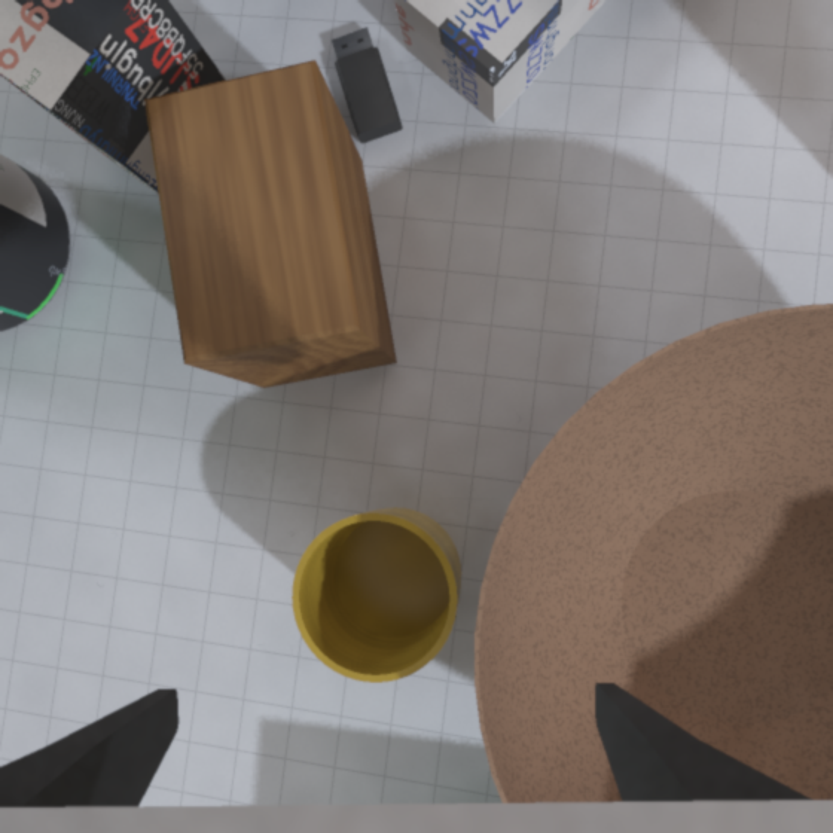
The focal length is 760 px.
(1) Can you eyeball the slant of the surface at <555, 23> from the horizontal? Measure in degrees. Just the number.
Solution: 90
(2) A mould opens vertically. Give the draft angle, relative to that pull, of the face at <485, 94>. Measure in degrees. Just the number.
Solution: 0
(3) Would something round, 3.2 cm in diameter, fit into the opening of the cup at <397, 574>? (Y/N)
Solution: Y
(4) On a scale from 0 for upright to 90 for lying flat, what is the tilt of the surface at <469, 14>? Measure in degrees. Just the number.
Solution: 90
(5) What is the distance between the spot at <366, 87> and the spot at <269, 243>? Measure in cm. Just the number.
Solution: 10.0
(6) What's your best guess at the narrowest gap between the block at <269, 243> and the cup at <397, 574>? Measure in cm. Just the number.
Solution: 4.9
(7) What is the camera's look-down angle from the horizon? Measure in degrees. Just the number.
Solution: 83
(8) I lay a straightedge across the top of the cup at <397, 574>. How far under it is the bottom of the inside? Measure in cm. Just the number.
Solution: 4.4
